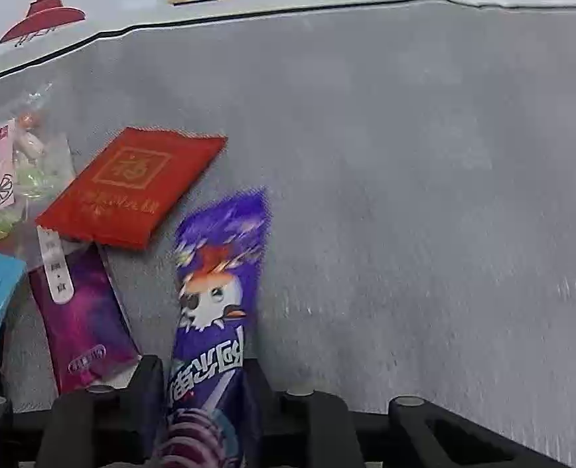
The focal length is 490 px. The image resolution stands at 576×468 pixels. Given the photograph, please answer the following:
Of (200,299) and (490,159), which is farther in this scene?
(490,159)

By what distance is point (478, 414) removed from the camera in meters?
0.148

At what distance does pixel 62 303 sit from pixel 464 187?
176mm

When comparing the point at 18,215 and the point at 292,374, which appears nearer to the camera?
the point at 292,374

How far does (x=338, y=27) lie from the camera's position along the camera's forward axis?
11.19 inches

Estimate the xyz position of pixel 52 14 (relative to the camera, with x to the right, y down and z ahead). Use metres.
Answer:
(-0.185, -0.184, 0.345)

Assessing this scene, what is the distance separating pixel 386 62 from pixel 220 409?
0.692 feet

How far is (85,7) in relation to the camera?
34.5 cm

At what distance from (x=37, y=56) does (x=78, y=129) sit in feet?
0.381

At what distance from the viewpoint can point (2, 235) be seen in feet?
0.659

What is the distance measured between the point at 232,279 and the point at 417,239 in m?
0.079

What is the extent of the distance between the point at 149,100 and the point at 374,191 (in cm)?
13.7

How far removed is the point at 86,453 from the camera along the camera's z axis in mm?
67

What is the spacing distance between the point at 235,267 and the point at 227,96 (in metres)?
0.128

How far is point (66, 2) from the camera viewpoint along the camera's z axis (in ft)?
1.141

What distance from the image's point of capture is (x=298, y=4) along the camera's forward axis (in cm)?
30.4

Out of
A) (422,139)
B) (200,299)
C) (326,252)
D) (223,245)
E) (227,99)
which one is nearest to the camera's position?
(200,299)

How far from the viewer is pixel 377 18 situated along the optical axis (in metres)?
0.287

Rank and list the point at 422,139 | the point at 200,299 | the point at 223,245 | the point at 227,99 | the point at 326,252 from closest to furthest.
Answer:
the point at 200,299 < the point at 223,245 < the point at 326,252 < the point at 422,139 < the point at 227,99

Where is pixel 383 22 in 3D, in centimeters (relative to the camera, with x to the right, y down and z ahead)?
(6.2, -12.9, 28.3)

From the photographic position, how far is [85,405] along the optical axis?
0.083 m

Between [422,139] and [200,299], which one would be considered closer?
[200,299]

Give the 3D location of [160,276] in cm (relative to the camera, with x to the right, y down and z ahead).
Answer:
(-5.1, 1.7, 19.4)
